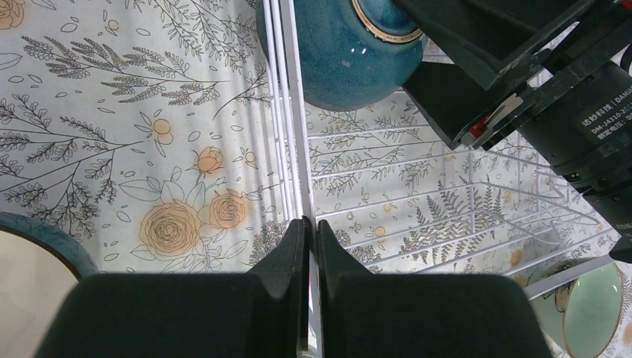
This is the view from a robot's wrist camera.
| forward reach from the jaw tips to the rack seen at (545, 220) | 6 inches. |
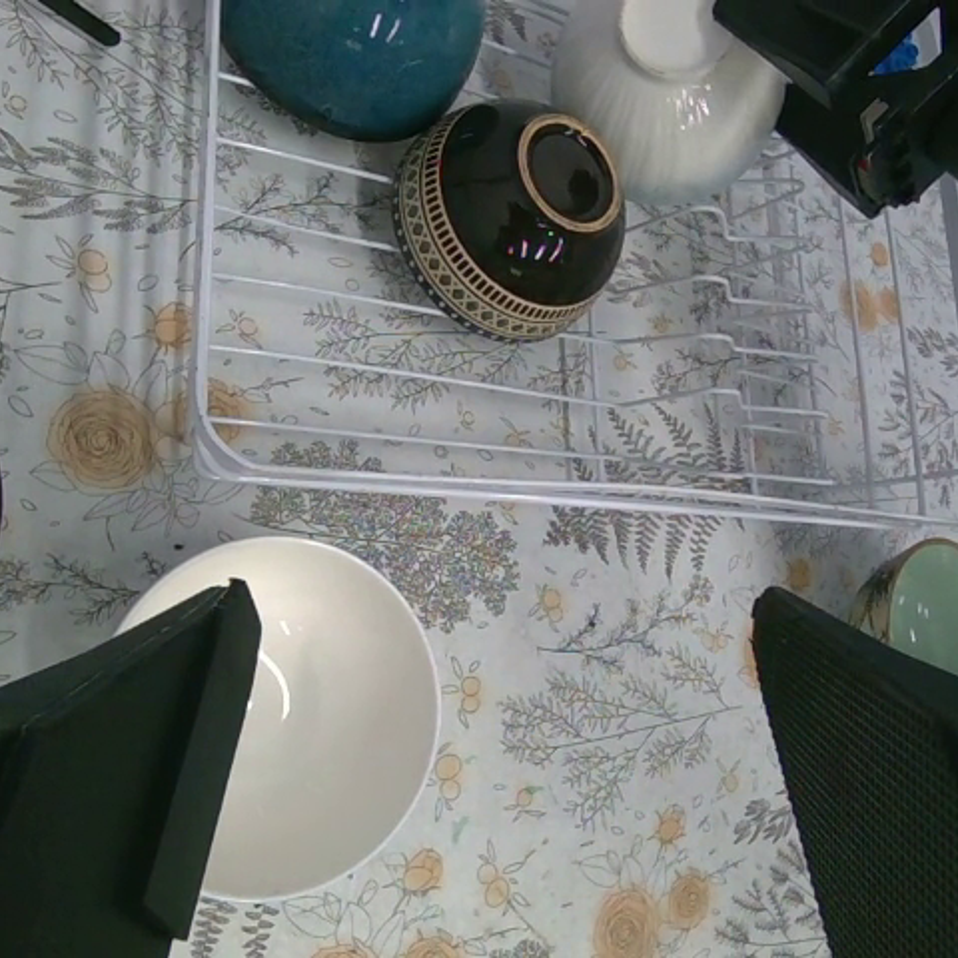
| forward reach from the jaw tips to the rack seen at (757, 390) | 12 inches. |
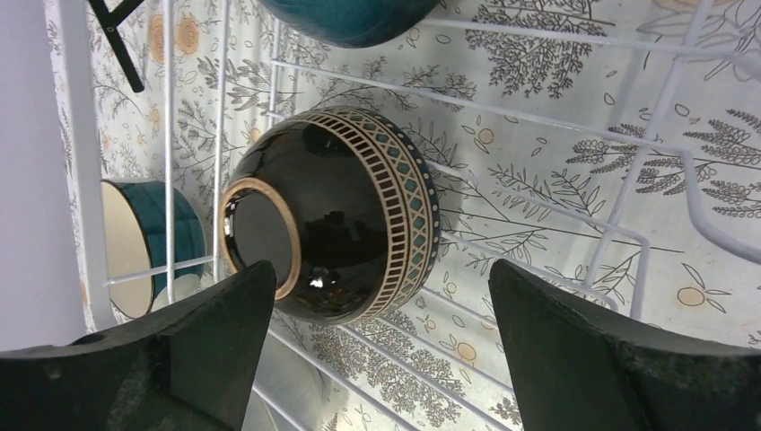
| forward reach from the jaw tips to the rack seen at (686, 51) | 2 inches. |
